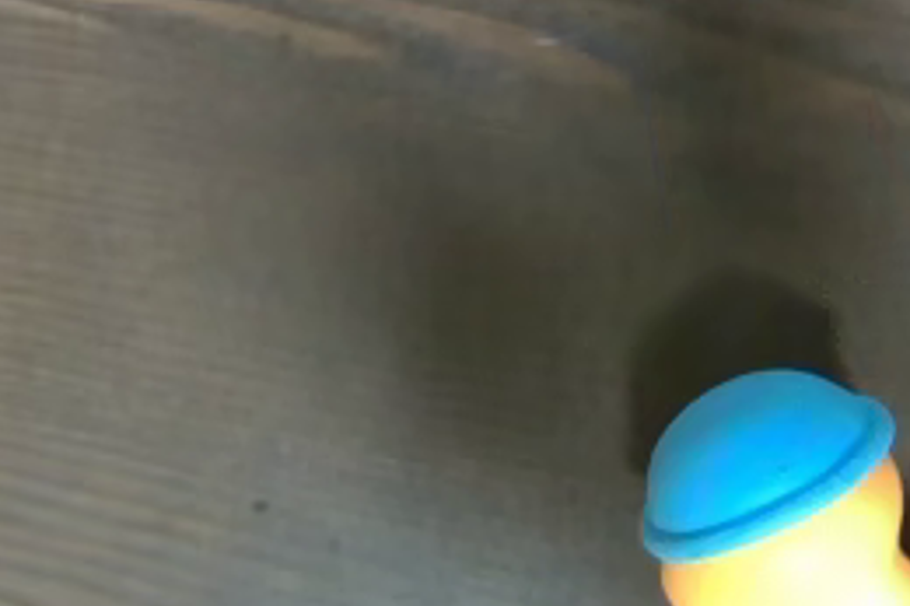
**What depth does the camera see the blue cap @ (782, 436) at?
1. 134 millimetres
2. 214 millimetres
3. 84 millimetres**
2. 214 millimetres

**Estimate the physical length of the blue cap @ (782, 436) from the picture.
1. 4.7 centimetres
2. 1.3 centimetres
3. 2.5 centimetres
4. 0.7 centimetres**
1. 4.7 centimetres

